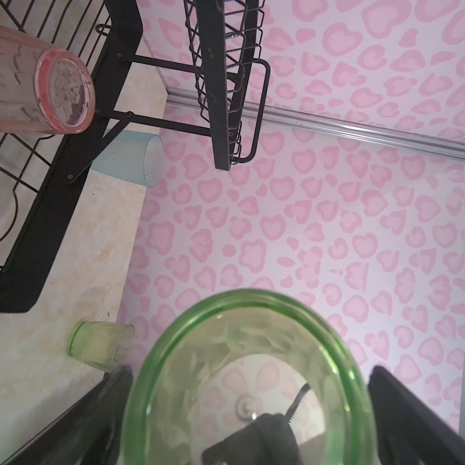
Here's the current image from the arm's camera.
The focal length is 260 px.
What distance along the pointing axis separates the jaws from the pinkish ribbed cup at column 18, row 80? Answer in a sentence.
Moving straight along its axis, the tool tip reaches the level of the pinkish ribbed cup at column 18, row 80 after 165 mm.
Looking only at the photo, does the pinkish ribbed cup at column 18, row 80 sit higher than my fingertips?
Yes.
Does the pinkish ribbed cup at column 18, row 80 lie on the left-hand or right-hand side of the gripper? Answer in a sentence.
To grasp the pinkish ribbed cup at column 18, row 80, the jaws have to slide left.
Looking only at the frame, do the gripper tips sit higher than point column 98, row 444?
Yes.
